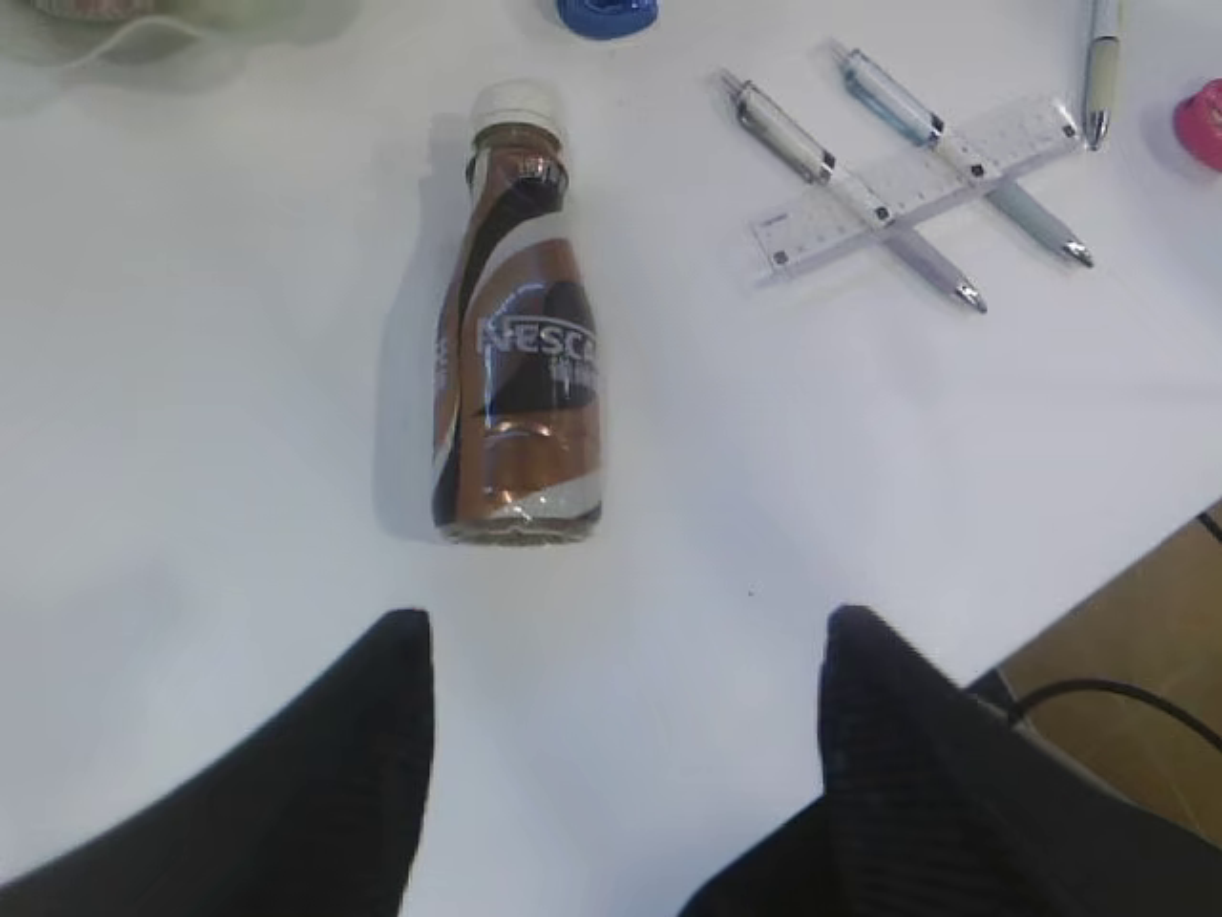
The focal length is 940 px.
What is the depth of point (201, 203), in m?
0.353
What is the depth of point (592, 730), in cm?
34.0
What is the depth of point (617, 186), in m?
0.384
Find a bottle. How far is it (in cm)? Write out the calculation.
Location: (520, 434)
Endpoints: (442, 312), (590, 312)
Size in the image = 590 - 442 = 148 px
Actual size ≈ 5.0 cm
Distance = focal length * actual size / size in the image = 940 * 5.0 / 148 = 31.8 cm
